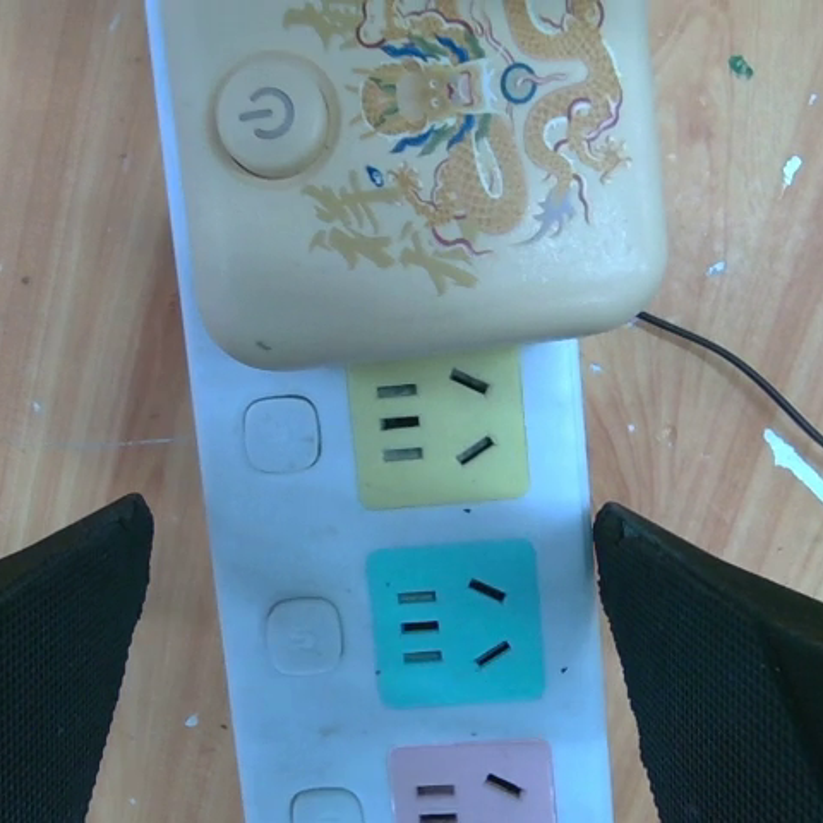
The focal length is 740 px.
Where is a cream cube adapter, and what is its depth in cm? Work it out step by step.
Location: (417, 138)
Edges: (183, 189), (657, 146)
Apparent span = √((657 - 183)² + (189 - 146)²) = 476 px
Actual span ≈ 5.4 cm
Distance = focal length × actual span / apparent span = 740 × 5.4 / 476 = 8.4 cm
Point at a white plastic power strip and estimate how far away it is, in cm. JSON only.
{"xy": [331, 746], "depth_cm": 15.3}
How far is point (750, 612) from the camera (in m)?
0.088
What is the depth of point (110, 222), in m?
0.179
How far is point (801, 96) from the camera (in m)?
0.162
